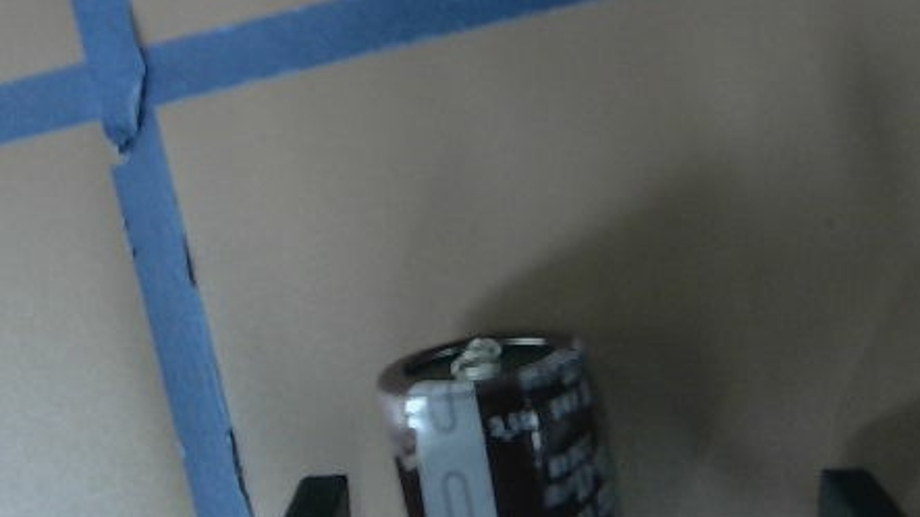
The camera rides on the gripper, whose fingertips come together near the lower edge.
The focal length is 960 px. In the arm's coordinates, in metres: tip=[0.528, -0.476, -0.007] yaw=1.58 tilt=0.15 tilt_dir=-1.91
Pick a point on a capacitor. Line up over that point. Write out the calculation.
Capacitor: pixel (503, 503)
Where the gripper would land: (578, 512)
Error right in the picture ≈ -0.007 m
Error up in the picture ≈ 0.016 m
Picture right, in the arm's axes = (cos(yaw), sin(yaw)) = (cos(1.58), sin(1.58)) = (-0.009, 1.000)
Picture up, in the arm's axes = (-sin(yaw), cos(yaw)) = (-1.000, -0.009)
Move = error right * picture right + error up * picture up = -0.007 * (-0.009, 1.000) + 0.016 * (-1.000, -0.009) = (-0.016, -0.007) m
Target = tip + move = (0.528, -0.476) + (-0.016, -0.007) = (0.512, -0.483) m
Distance to move = sqrt((-0.016)^2 + (-0.007)^2) = 0.017 m
Already lined up (within 0.02 m)? 0.017 < 0.02, so yes
